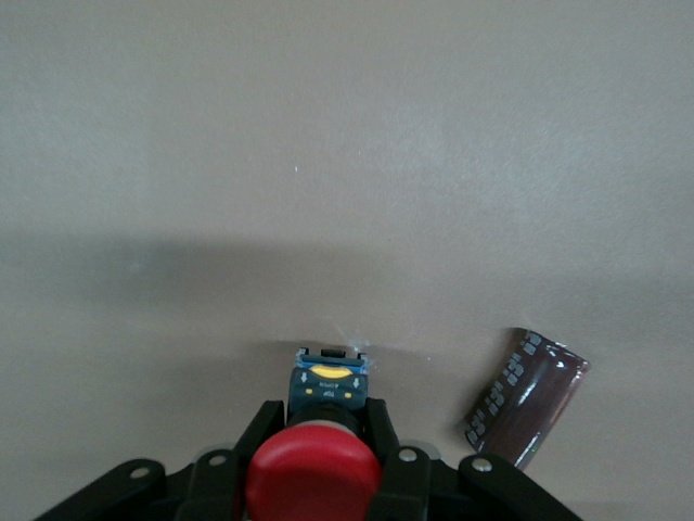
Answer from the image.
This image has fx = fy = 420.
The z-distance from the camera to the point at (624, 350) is twenty-one centimetres.
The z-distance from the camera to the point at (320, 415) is thirteen centimetres.
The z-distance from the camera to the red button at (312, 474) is eleven centimetres.
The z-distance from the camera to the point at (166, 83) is nineteen centimetres.
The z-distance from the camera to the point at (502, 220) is twenty centimetres.
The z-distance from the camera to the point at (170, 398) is twenty centimetres.
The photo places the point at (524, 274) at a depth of twenty centimetres.
